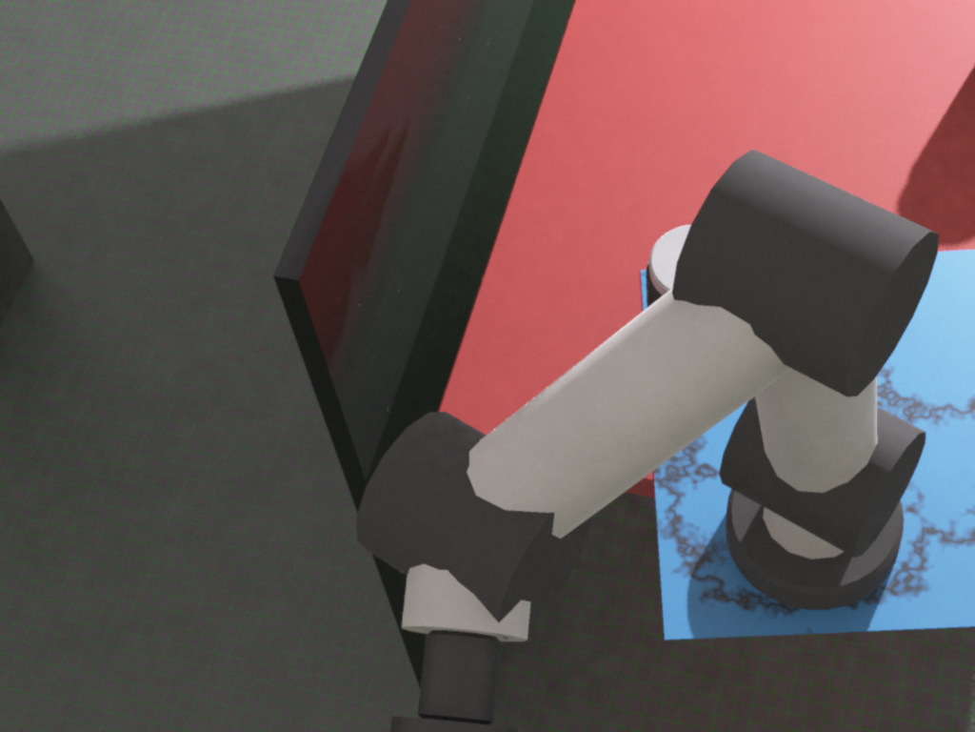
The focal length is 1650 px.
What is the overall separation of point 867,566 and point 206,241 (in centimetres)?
147.2

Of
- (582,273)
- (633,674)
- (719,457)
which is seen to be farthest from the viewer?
(633,674)

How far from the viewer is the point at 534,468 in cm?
98.3

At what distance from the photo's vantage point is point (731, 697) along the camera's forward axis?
2016 millimetres

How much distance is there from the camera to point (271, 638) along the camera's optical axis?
2.12m

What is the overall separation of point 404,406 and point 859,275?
0.73 m

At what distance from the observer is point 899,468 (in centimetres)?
116.2

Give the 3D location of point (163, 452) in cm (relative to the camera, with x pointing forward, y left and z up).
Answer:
(229.4, 45.0, -12.0)

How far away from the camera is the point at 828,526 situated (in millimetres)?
1166

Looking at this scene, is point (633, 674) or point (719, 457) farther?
point (633, 674)

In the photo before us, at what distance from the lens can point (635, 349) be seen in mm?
952

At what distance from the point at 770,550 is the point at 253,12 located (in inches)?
69.34

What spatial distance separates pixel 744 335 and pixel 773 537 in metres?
0.39

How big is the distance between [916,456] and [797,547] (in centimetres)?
11.7

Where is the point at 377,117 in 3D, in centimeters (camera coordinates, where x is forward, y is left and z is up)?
(132.7, 8.8, 19.9)

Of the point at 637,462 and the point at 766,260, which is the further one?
the point at 637,462

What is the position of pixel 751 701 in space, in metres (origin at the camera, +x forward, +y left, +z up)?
(2.011, -0.321, -0.408)

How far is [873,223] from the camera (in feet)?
2.92

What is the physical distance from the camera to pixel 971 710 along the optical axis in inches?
77.83

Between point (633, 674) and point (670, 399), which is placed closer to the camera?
point (670, 399)

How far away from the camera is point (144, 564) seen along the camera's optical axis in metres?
2.20

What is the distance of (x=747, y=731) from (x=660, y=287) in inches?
33.15

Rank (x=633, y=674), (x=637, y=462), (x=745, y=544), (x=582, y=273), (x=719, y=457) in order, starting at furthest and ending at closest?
(x=633, y=674)
(x=582, y=273)
(x=719, y=457)
(x=745, y=544)
(x=637, y=462)
